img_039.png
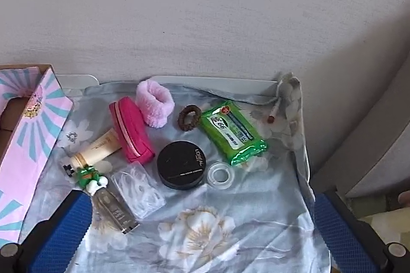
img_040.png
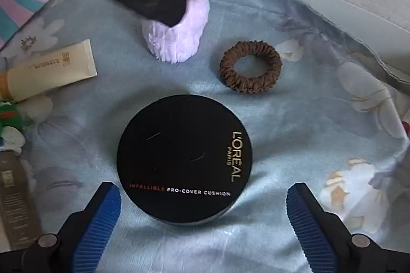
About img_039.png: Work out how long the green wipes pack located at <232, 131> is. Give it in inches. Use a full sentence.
The true length of the green wipes pack located at <232, 131>, not its pixel size, is 4.1 inches.

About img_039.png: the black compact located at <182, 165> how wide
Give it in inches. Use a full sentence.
A grasp on the black compact located at <182, 165> requires a jaw opening of about 2.8 inches.

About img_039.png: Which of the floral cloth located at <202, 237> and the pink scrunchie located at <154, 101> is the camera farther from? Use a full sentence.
As for the floral cloth located at <202, 237> and the pink scrunchie located at <154, 101>, the farther away is the pink scrunchie.

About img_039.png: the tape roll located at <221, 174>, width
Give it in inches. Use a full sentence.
To fit around the tape roll located at <221, 174>, the fingers should spread 1.6 inches.

